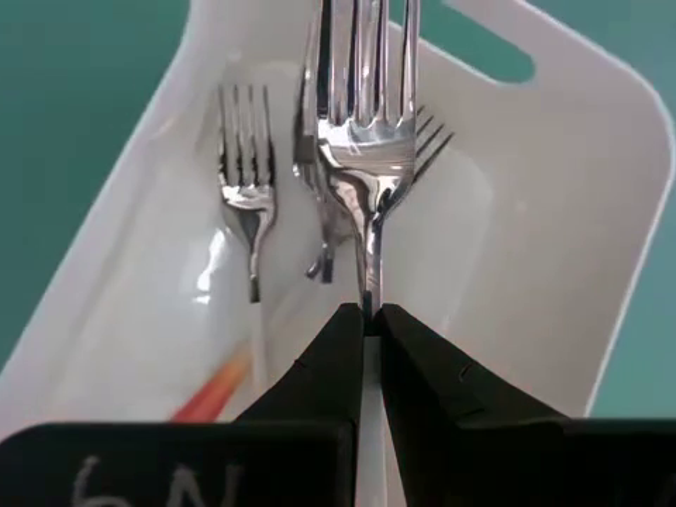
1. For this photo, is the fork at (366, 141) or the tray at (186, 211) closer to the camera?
The fork.
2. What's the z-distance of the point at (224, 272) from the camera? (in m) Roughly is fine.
0.18 metres.
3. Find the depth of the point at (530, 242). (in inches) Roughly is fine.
8 inches.
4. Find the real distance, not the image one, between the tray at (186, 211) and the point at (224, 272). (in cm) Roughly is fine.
3 centimetres.
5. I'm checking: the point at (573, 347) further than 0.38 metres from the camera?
No.
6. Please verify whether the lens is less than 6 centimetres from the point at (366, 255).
No.
